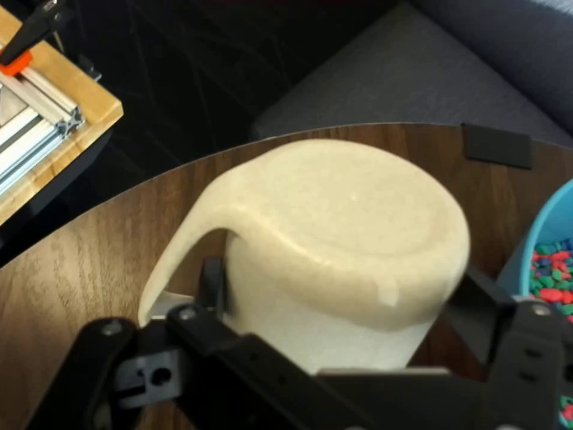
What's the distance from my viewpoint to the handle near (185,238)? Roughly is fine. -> 0.14 m
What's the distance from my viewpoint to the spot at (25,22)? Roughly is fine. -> 0.45 m
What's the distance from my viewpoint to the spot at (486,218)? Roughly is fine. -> 0.29 m
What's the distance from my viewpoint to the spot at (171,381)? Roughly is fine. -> 0.11 m
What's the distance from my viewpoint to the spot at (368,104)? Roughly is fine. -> 1.08 m
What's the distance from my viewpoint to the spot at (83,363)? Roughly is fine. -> 0.09 m
